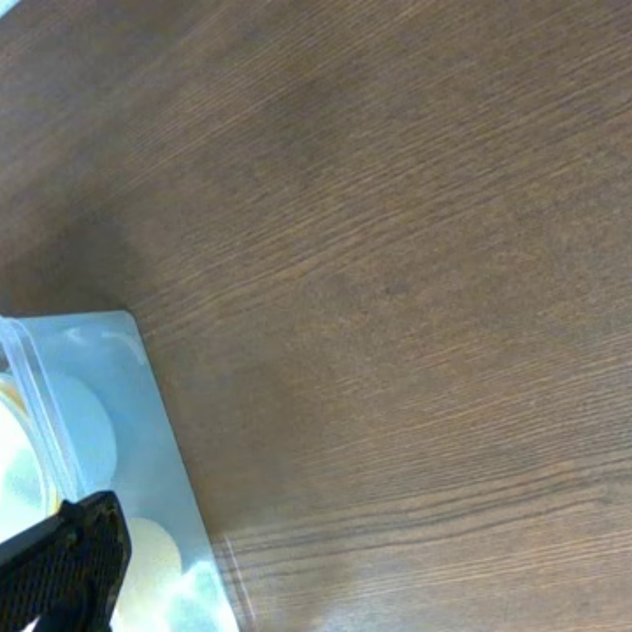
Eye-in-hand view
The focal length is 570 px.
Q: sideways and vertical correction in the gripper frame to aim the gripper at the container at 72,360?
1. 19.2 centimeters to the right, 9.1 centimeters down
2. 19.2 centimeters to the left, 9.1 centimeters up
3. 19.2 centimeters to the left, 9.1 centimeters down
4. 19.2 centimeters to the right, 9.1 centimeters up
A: 3
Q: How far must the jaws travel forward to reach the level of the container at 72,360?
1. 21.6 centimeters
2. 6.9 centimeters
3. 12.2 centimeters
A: 1
